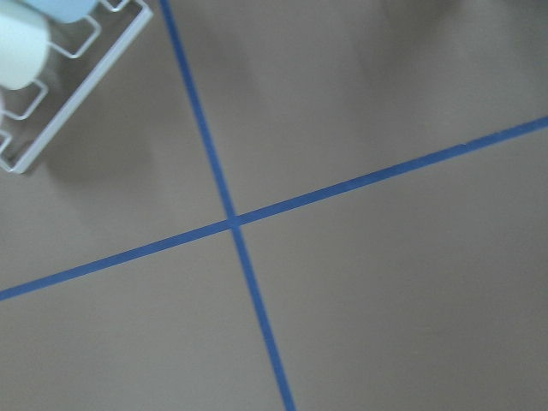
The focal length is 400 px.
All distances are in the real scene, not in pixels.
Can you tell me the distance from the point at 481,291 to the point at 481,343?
0.047 metres

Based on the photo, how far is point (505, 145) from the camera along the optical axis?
37.0 cm

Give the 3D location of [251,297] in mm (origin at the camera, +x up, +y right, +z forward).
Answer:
(-87, -22, 385)

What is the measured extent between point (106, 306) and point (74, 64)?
0.839 ft

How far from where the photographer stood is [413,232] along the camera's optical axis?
0.373 m

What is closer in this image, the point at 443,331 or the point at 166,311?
the point at 443,331

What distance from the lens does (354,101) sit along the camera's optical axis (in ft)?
1.277

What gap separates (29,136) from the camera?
1.385ft

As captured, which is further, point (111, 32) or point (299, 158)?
point (111, 32)

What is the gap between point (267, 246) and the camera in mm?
387

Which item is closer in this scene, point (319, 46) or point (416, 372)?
point (416, 372)

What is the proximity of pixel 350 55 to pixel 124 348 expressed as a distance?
0.367 m

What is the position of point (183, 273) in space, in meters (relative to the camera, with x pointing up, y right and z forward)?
(-0.065, -0.090, 0.394)

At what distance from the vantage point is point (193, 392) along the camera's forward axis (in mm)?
384

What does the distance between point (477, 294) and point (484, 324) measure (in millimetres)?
27

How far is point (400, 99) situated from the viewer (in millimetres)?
384

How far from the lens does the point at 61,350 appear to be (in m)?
0.402

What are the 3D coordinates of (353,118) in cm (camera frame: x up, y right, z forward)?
(8.7, 7.7, 38.8)

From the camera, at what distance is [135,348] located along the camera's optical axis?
1.293 feet

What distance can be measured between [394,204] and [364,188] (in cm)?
3.1

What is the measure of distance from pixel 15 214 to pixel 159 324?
19.5 cm
